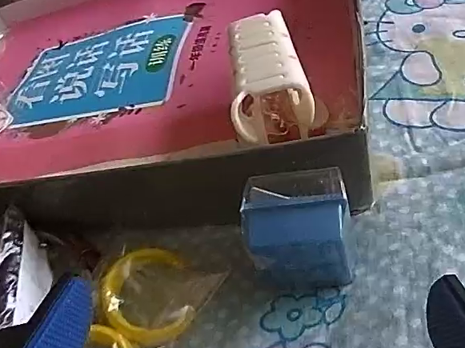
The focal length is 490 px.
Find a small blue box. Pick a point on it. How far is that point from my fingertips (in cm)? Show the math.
Where the fingertips would meet: pixel (263, 288), depth ≈ 12.9 cm
Small blue box: pixel (296, 218), depth ≈ 14.5 cm
Forward = object depth - fingertip depth = 14.5 - 12.9 = 1.6 cm
Right of the fingertips ≈ 1.0 cm
Down from the fingertips ≈ -1.7 cm
Straight-line distance = sqrt(forward^2 + right^2 + down^2) = sqrt(1.6^2 + 1.0^2 + (-1.7)^2) = 2.5 cm
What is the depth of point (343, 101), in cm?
21.5
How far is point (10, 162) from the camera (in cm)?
25.0
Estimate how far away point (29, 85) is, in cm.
29.6
